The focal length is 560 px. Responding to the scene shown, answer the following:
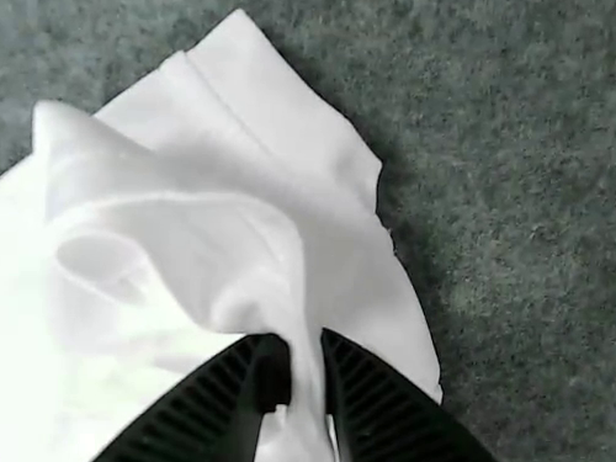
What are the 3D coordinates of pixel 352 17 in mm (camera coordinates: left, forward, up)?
(-12, 153, 57)

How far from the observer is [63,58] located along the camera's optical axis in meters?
0.156

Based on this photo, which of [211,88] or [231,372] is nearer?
[231,372]

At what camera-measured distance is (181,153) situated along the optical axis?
15.4cm

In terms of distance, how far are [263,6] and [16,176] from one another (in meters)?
0.087

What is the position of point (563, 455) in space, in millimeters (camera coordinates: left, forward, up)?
(-87, 188, -76)

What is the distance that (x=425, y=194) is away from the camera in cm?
16.4

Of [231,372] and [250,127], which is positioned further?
[250,127]

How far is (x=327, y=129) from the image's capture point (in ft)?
0.512

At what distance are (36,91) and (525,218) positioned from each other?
0.144 metres

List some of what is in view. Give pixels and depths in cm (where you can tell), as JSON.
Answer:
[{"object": "crumpled white cloth shirt", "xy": [174, 219]}, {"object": "grey carpeted table", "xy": [556, 145], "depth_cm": 16.1}]

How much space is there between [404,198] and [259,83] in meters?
0.053

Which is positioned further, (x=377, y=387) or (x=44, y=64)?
(x=44, y=64)

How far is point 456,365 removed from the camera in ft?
0.587

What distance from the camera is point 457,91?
157 millimetres

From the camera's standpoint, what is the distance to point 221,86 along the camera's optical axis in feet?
0.507

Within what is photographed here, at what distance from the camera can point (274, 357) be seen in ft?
0.384

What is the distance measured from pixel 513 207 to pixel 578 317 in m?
0.043
